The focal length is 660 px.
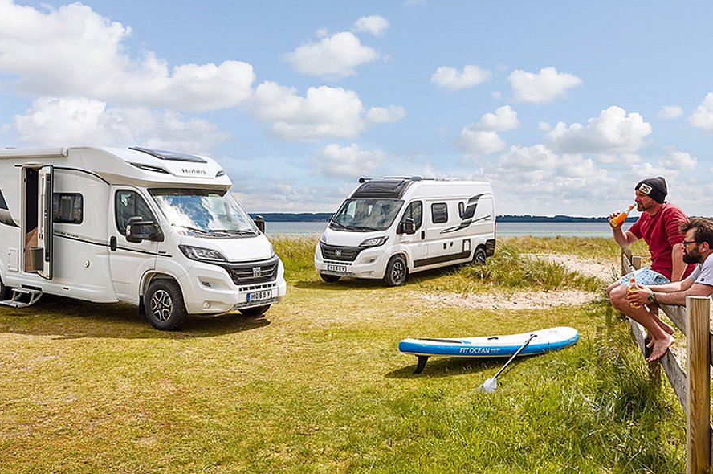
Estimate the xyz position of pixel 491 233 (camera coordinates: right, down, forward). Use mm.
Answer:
(3800, -102, 18790)

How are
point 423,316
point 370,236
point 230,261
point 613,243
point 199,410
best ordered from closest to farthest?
point 199,410, point 230,261, point 423,316, point 370,236, point 613,243

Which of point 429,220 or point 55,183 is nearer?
point 55,183

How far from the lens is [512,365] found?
7578 millimetres

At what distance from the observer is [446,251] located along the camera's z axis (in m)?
16.8

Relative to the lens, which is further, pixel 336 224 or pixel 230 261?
pixel 336 224

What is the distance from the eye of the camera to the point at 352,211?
15723mm

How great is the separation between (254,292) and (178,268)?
120cm

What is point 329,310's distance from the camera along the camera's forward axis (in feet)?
38.5

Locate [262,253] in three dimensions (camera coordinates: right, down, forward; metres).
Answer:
(-1.44, 0.26, 10.04)

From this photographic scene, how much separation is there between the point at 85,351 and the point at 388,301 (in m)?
6.23

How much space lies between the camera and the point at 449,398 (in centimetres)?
619

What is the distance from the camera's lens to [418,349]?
23.9 ft

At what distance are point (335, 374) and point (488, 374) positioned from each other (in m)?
1.66

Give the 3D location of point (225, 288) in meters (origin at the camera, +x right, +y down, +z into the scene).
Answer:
(-1.89, 0.74, 9.37)

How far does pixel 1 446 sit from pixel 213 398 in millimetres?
1886

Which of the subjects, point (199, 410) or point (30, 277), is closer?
point (199, 410)

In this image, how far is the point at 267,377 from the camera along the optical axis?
7117 millimetres

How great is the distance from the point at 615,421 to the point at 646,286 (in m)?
1.17

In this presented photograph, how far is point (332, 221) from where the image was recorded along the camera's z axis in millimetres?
15591

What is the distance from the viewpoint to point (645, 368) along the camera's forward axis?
6246 mm

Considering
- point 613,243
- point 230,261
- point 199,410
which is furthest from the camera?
point 613,243

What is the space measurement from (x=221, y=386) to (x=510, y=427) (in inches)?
118
